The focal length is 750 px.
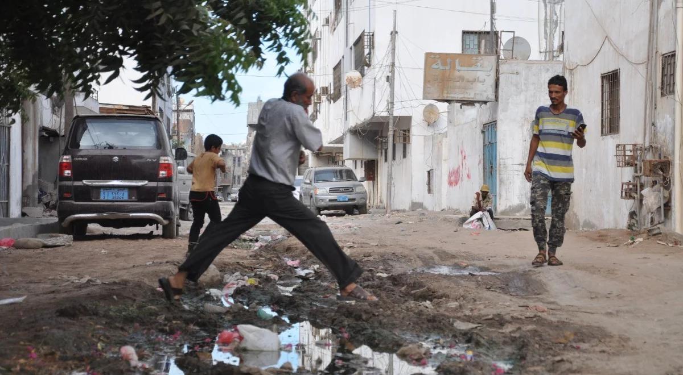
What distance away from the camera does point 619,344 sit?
442 centimetres

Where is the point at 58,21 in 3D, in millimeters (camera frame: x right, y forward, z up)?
(-2039, 5430, 1199)

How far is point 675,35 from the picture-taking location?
1049 cm

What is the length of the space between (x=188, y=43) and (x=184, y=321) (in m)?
1.87

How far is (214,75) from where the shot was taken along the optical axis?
4586 mm

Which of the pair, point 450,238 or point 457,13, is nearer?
point 450,238

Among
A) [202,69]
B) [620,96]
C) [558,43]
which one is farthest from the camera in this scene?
[558,43]

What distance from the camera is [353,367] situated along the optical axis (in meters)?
4.08

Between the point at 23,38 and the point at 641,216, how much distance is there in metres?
9.29

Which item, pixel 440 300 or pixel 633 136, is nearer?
pixel 440 300

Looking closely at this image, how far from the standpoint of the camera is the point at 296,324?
5.28m

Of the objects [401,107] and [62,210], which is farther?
[401,107]

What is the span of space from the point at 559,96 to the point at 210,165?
4.32 meters

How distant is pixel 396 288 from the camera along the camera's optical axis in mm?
7090

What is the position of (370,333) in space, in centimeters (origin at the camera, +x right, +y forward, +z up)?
(18, 484, -94)

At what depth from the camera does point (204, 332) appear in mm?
4879

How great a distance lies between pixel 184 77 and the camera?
460cm

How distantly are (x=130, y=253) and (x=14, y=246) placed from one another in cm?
224

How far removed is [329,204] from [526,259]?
17511 mm

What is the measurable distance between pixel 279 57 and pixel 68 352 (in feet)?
9.51

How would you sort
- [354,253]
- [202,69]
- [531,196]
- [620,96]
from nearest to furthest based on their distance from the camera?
[202,69]
[531,196]
[354,253]
[620,96]

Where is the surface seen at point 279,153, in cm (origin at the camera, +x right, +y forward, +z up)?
(-43, 524, 24)

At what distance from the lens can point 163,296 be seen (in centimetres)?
608
